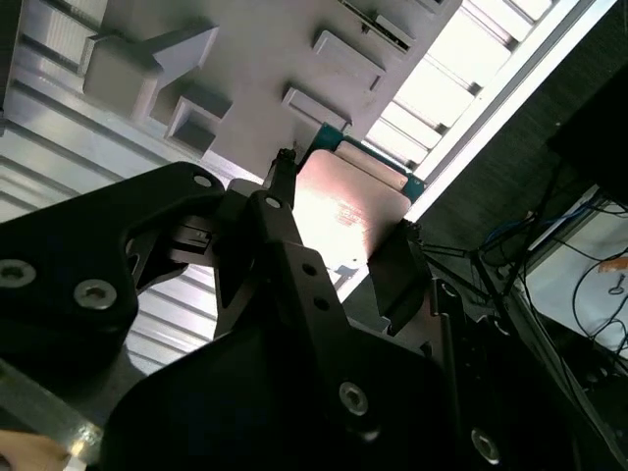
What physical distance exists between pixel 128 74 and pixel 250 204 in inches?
4.50

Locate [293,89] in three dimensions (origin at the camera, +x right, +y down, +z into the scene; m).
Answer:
(-0.014, -0.112, 0.302)

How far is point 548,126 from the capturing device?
3.847 feet

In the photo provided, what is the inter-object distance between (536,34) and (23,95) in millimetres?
418

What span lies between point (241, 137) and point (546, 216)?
126.7cm

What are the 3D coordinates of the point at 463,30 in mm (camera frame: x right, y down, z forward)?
(114, -153, 291)

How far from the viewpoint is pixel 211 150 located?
34.6 cm

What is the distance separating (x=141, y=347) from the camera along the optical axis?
0.502 meters

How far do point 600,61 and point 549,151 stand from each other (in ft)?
0.890

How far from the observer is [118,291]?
0.216 ft

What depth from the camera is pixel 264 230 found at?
0.095 m

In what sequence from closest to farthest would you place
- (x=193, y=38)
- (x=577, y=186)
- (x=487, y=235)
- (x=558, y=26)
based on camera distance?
(x=193, y=38)
(x=558, y=26)
(x=577, y=186)
(x=487, y=235)

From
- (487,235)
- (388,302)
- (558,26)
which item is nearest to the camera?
(388,302)

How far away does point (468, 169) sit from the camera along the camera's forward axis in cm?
126.3

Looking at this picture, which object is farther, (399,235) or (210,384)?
(399,235)

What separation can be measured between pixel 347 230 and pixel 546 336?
123.0 cm

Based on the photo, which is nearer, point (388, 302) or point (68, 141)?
point (388, 302)

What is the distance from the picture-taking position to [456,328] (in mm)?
96

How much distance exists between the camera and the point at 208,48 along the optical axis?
0.972 feet

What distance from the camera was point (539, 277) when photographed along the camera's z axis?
1312 mm

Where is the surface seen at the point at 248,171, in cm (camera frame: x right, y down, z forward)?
(-5.8, -5.7, 35.6)

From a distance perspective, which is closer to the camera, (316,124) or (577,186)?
(316,124)

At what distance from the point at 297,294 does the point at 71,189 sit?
1.258ft
